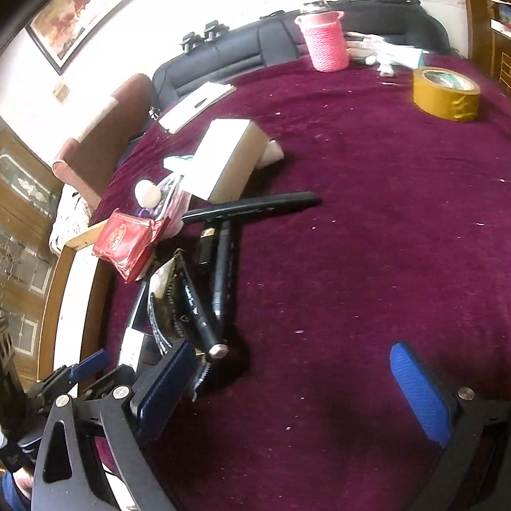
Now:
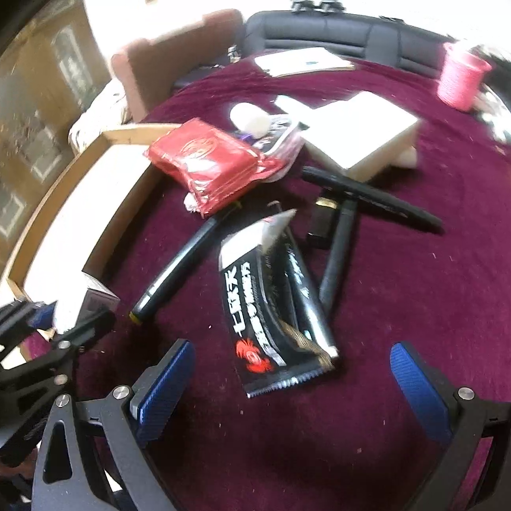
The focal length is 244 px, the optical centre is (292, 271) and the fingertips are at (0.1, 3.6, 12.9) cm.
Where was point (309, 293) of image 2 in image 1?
[199, 313]
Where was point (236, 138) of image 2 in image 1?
[136, 217]
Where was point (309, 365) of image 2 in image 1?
[200, 367]
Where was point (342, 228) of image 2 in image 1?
[221, 248]
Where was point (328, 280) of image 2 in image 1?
[219, 294]
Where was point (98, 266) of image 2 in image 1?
[92, 345]
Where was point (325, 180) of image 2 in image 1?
[197, 217]
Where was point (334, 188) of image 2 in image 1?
[210, 218]
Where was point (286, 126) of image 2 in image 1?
[171, 184]
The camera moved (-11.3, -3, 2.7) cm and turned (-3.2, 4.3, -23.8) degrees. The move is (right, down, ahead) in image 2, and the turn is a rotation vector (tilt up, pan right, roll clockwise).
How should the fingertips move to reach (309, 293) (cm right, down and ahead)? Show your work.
Same point in image 1: (199, 313)
Lens distortion: small
With the camera's turn undone = (199, 313) rotated by (3.2, -4.3, 23.8) degrees = (172, 255)
Shift in x = 172 - 309 = -137 px
Pixels from centre = 172 - 292 = -120 px
Depth = (focal length * move right - pixels from centre * move ahead) / shift = (244 * (-11.3) - (-120) * 2.7) / (-137) = (-2757.2 - (-324)) / (-137) = -2433.2 / (-137) = 17.8 cm
Right of the camera = (x - centre x) * depth / focal length = (309 - 292) * 17.8 / 244 = 1.2 cm
Down from the camera = (y - centre y) * depth / focal length = (293 - 271) * 17.8 / 244 = 1.6 cm
Offset = (right, down, depth) - fingertips = (1.2, 1.6, 17.8) - (0.1, 3.6, 12.9) = (1.1, -2.0, 4.9) cm
Between the fingers? no
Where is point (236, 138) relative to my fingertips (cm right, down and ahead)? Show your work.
Same point in image 1: (136, 217)
Lens distortion: too large to triangulate
Estimated depth ≈ 20.7 cm
Right of the camera ≈ -5.5 cm
Down from the camera ≈ -12.9 cm
Offset = (right, down, depth) - fingertips = (-5.5, -12.9, 20.7) - (0.1, 3.6, 12.9) = (-5.6, -16.5, 7.8) cm
Between the fingers? no
